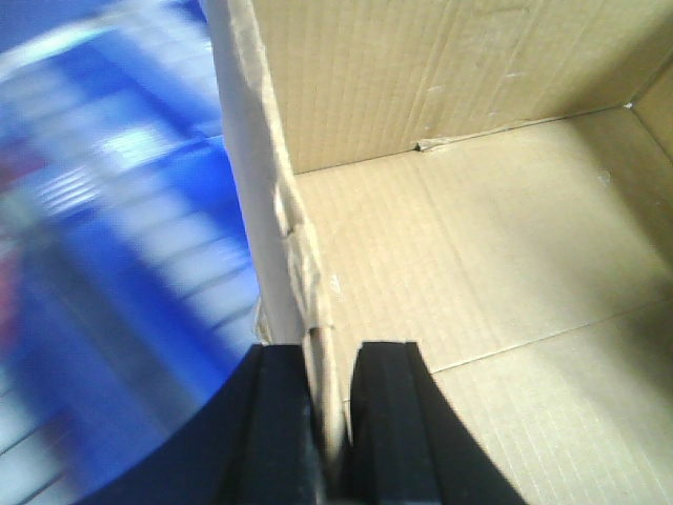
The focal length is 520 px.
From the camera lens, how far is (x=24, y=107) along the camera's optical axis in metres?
0.437

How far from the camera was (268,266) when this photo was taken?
12.6 centimetres

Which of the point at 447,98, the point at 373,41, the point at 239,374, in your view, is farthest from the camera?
the point at 447,98

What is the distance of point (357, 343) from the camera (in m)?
0.288

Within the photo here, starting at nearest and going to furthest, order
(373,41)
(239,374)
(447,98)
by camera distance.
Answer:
(239,374)
(373,41)
(447,98)

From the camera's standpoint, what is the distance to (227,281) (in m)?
0.348

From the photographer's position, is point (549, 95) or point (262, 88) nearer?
point (262, 88)

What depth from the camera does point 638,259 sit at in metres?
0.335

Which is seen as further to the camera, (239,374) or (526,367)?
(526,367)

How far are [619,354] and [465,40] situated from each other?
202mm

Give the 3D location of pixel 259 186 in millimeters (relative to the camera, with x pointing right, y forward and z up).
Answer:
(-15, 118, 10)

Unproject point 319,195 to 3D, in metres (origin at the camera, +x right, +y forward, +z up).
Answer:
(-0.003, 0.341, 0.024)

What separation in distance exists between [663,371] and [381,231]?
183 millimetres

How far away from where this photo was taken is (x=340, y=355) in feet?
0.903

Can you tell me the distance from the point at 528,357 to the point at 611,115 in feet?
0.682

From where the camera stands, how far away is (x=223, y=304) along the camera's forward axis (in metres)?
0.339

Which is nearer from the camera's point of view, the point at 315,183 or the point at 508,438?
the point at 508,438

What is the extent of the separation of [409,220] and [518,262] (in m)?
0.073

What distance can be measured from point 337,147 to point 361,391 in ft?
0.852

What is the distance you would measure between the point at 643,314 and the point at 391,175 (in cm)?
17.6

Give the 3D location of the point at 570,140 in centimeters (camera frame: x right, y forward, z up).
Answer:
(17.8, 37.6, 6.6)

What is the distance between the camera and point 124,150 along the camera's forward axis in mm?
404

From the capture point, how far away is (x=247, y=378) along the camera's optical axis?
0.090 meters
